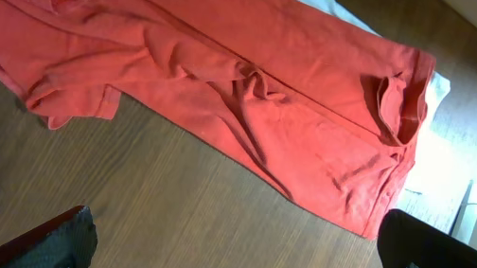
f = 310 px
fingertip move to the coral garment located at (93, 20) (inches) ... left 5.1, up 1.2 and forward 8.2
